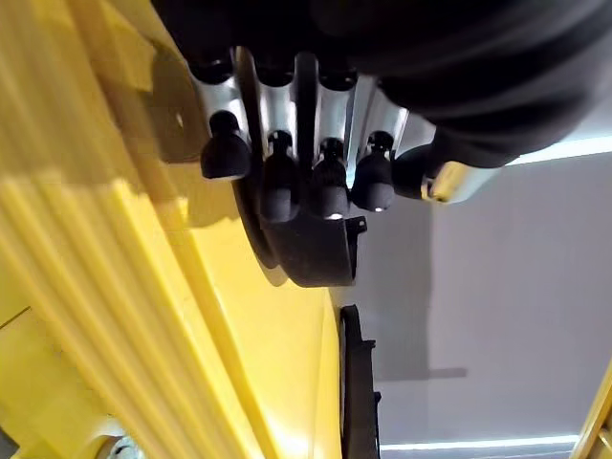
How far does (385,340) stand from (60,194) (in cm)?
86.9

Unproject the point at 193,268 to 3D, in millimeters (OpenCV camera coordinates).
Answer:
(-44, 8, 110)

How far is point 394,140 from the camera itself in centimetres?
10.6

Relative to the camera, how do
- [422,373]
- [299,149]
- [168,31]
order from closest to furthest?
[168,31]
[299,149]
[422,373]

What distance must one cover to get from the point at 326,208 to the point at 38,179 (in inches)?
3.22

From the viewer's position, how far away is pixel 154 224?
0.099 metres

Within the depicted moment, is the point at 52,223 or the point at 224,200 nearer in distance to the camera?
the point at 52,223

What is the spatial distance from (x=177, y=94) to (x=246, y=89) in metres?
0.031

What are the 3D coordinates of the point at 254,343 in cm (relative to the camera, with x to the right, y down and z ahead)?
(-3.0, 5.0, 15.4)

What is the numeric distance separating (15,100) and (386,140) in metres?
0.106

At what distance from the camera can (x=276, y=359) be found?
0.190 meters

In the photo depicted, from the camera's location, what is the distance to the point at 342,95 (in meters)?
0.085

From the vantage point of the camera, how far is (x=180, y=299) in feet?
0.349

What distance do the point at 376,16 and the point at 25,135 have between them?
0.092 metres

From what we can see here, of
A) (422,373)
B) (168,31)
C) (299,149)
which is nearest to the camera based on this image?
(168,31)

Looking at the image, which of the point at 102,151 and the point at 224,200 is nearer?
the point at 102,151

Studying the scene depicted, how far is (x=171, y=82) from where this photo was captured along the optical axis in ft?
0.346

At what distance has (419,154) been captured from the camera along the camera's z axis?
10.8 centimetres

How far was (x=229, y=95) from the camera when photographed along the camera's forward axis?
86mm

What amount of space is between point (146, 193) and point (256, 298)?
0.080 m

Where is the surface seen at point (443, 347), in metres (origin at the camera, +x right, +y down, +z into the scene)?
(0.367, 0.284, 0.844)

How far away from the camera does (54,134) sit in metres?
0.080

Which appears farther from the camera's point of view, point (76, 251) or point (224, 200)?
point (224, 200)
